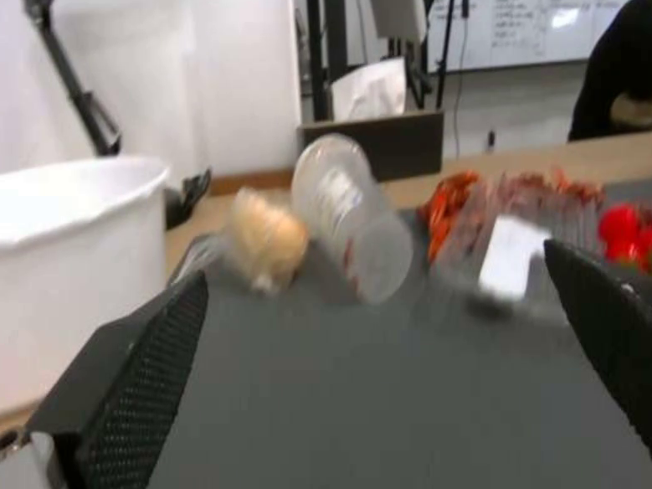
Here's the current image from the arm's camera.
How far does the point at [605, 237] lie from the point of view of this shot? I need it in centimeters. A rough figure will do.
33 cm

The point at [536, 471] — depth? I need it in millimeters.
190 mm

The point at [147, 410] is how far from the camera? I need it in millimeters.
88 mm

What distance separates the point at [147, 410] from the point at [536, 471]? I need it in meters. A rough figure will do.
0.18 m

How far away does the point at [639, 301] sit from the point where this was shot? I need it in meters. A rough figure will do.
0.08 m

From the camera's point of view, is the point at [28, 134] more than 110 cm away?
no

